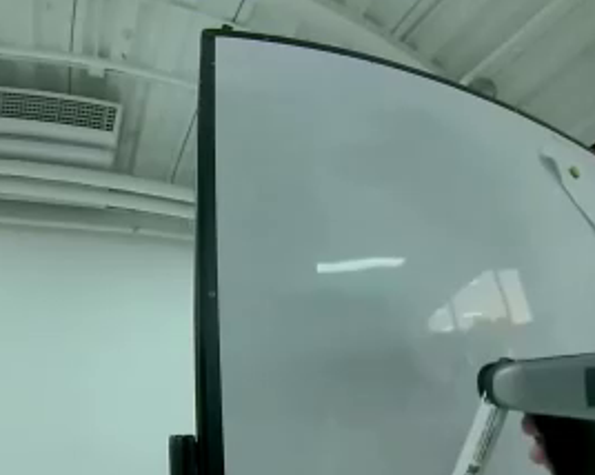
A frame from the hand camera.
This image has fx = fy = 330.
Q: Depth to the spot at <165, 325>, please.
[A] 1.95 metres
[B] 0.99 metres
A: [A] 1.95 metres
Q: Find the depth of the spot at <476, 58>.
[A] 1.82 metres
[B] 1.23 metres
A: [A] 1.82 metres
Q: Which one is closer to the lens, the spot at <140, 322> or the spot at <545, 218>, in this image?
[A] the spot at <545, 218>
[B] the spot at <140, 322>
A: [A] the spot at <545, 218>
